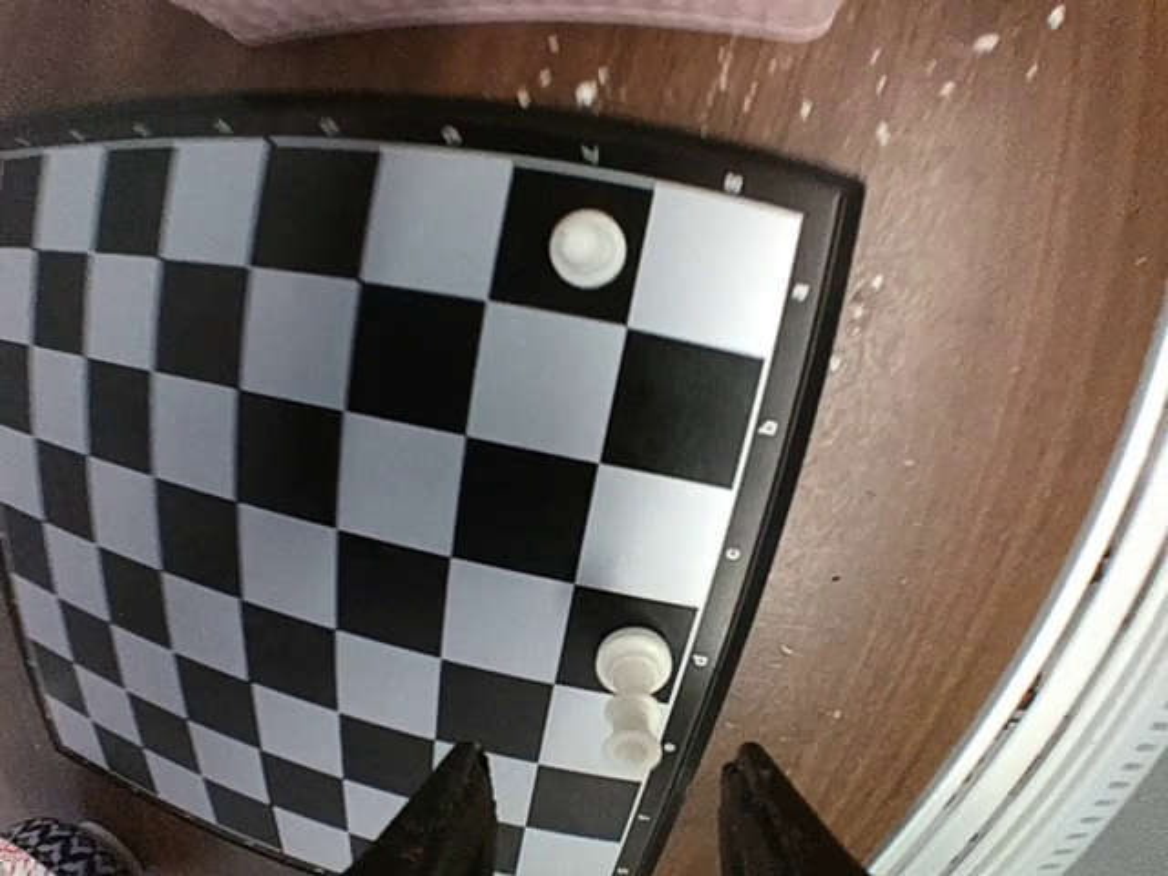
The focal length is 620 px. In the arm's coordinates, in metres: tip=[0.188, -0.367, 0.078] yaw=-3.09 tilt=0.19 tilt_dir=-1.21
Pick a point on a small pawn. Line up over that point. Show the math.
Small pawn: at (634, 661)
Spot straight below the gripper: (621, 612)
Error right in the picture ~ 0.003 m
Error up in the picture ~ -0.012 m
Picture right, in the arm's axes = (cos(yaw), sin(yaw)) = (cos(-3.09), sin(-3.09)) = (-0.999, -0.052)
Picture up, in the arm's axes = (-sin(yaw), cos(yaw)) = (0.052, -0.999)
Move = error right * picture right + error up * picture up = 0.003 * (-0.999, -0.052) + (-0.012) * (0.052, -0.999) = (-0.004, 0.012) m
Target = tip + move = (0.188, -0.367) + (-0.004, 0.012) = (0.184, -0.355) m
Distance to move = sqrt((-0.004)**2 + 0.012**2) = 0.013 m
Already lined up (within 0.02 m)? 0.013 < 0.02, so yes
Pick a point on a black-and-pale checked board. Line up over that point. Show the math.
Black-and-pale checked board: at (347, 475)
Spot straight below the gripper: (621, 612)
Error right in the picture ~ -0.068 m
Error up in the picture ~ 0.035 m
Picture right, in the arm's axes = (cos(yaw), sin(yaw)) = (cos(-3.09), sin(-3.09)) = (-0.999, -0.052)
Picture up, in the arm's axes = (-sin(yaw), cos(yaw)) = (0.052, -0.999)
Move = error right * picture right + error up * picture up = -0.068 * (-0.999, -0.052) + 0.035 * (0.052, -0.999) = (0.070, -0.031) m
Target = tip + move = (0.188, -0.367) + (0.070, -0.031) = (0.258, -0.398) m
Distance to move = sqrt(0.070**2 + (-0.031)**2) = 0.077 m
Already lined up (within 0.02 m)? 0.077 >= 0.02, so no
